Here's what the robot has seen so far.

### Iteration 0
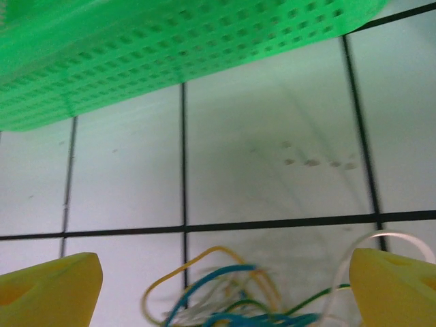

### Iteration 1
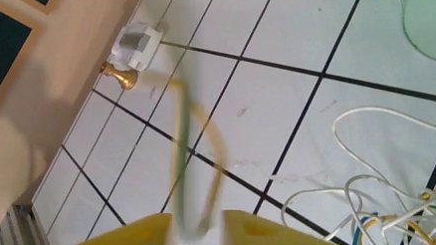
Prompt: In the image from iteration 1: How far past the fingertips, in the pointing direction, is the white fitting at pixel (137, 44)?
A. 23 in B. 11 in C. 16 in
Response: C. 16 in

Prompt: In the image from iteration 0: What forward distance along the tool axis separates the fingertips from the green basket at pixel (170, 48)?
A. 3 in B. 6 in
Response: A. 3 in

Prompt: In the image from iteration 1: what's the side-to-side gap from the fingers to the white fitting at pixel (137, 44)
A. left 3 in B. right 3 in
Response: A. left 3 in

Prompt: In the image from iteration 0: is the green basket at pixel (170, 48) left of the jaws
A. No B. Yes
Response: B. Yes

